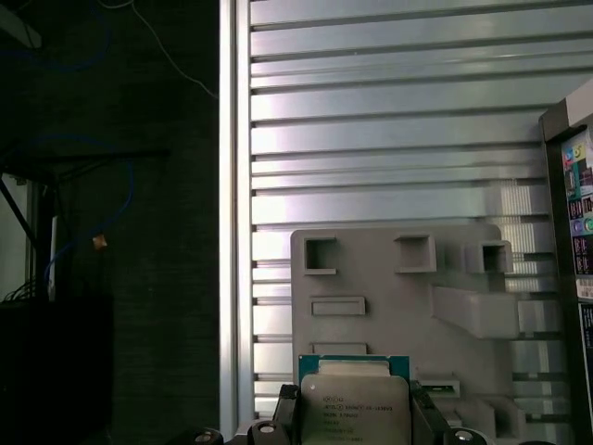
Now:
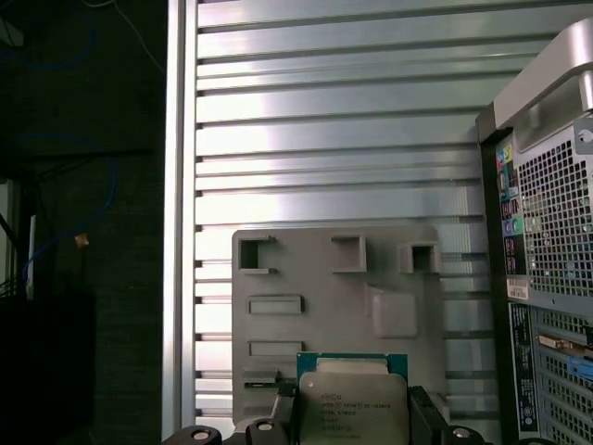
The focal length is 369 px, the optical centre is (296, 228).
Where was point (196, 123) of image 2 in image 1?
[251, 122]
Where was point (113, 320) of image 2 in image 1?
[131, 322]
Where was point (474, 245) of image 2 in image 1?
[539, 244]
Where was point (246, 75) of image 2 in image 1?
[301, 73]
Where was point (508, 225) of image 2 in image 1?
[578, 225]
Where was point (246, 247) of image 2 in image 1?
[310, 248]
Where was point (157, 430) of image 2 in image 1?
[175, 433]
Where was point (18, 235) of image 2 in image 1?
[36, 235]
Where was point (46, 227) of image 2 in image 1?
[64, 228]
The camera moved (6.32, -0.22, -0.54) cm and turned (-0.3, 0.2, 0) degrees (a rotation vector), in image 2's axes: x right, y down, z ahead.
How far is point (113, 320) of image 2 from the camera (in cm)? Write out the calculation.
In image 1: (131, 322)
Lens distortion: small
With the camera's turn undone = (131, 322) rotated by (0.3, -0.2, 0) degrees = (130, 320)
Parallax in x = 130 - 113 = 17 px
Pixels from centre = 130 - 296 = -166 px
Depth = (focal length * move right - pixels from centre * move ahead) / parallax = (369 * 6.32 - (-166) * (-0.54)) / 17 = (2332.08 - 89.64) / 17 = 2242.44 / 17 = 131.9 cm
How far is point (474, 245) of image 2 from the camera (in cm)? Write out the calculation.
In image 1: (539, 244)
Lens distortion: small
With the camera's turn undone = (539, 244) rotated by (0.3, -0.2, 0) degrees = (537, 242)
Parallax in x = 537 - 474 = 63 px
Pixels from centre = 537 - 296 = 241 px
Depth = (focal length * move right - pixels from centre * move ahead) / parallax = (369 * 6.32 - 241 * (-0.54)) / 63 = (2332.08 - (-130.14)) / 63 = 2462.22 / 63 = 39.1 cm
